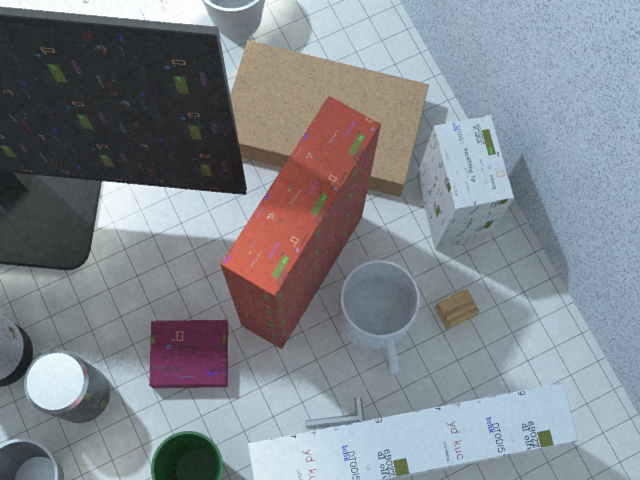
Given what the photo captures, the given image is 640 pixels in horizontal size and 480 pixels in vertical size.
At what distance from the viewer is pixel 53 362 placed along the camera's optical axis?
973mm

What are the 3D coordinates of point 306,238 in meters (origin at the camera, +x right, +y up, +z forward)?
(-0.012, 0.001, 0.834)

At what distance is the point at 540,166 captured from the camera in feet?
3.400

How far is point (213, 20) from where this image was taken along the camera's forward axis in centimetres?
117.6

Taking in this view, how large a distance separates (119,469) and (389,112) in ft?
1.708

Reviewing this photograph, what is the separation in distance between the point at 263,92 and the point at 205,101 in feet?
1.127

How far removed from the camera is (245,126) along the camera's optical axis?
1126 mm

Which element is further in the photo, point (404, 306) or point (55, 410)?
point (404, 306)

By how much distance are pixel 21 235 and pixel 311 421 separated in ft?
1.343

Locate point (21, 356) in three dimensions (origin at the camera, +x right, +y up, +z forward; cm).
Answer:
(-33.4, -13.0, 105.5)

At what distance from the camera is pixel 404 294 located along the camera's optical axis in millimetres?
1116

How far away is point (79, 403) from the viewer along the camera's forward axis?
0.968m

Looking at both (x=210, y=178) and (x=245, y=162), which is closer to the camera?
(x=210, y=178)

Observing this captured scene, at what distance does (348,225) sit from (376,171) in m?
0.093

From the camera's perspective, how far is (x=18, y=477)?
1.055m

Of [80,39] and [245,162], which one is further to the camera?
[245,162]

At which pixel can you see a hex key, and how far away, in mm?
[339,418], 1075 mm

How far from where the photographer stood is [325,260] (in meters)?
1.031

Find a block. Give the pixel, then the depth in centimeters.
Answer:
[456,309], 108.5 centimeters
